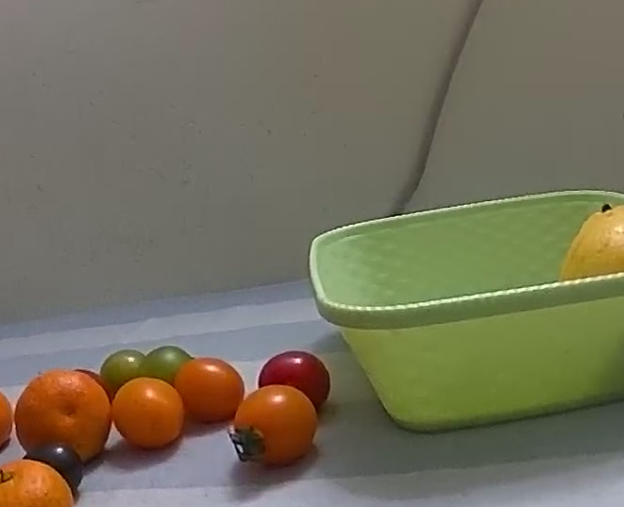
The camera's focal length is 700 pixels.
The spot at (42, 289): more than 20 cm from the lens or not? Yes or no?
Yes
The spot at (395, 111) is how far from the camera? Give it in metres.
Roughly 0.527 m
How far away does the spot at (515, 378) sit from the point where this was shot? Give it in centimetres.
Roughly 24.3 cm
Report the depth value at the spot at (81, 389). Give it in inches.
Roughly 11.0 in
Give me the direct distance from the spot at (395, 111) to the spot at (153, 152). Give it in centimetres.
Roughly 19.2 cm
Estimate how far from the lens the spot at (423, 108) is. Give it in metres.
Roughly 0.524 m
